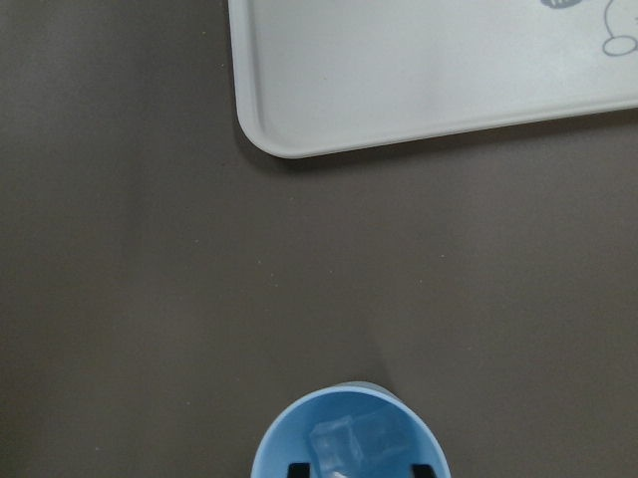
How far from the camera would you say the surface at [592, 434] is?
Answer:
23.8 cm
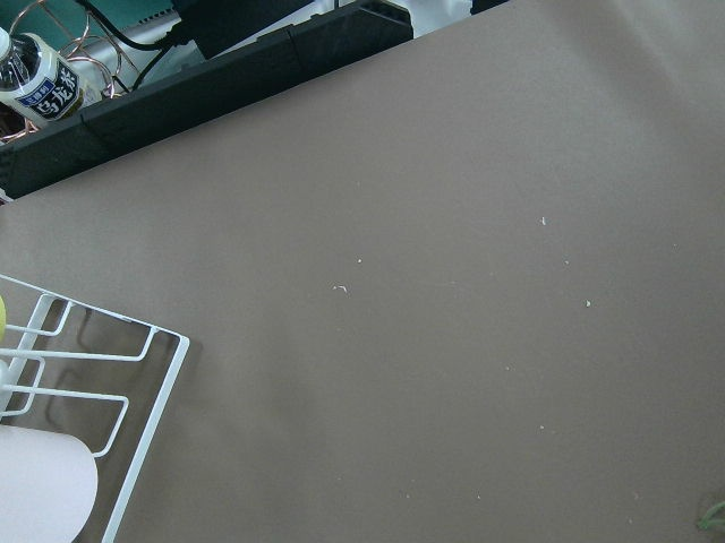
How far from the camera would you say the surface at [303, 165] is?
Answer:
44.6 cm
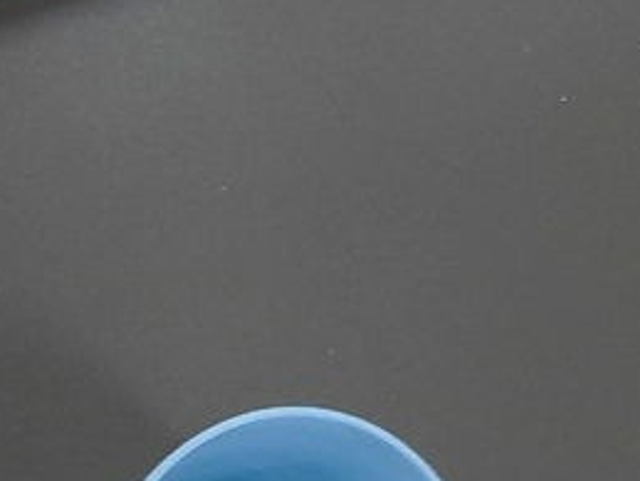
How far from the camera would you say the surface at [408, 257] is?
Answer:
32.4 cm
